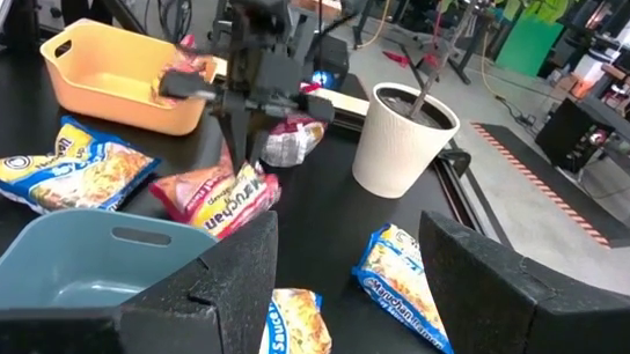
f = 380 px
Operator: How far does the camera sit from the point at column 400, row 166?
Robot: ~53.3 cm
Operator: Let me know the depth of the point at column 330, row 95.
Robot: ~79.7 cm
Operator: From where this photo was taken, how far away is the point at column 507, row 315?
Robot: ~6.5 cm
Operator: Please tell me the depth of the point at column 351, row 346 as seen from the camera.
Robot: ~36.9 cm
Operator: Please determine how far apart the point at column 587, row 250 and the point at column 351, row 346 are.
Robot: ~247.6 cm
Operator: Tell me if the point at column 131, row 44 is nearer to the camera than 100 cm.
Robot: yes
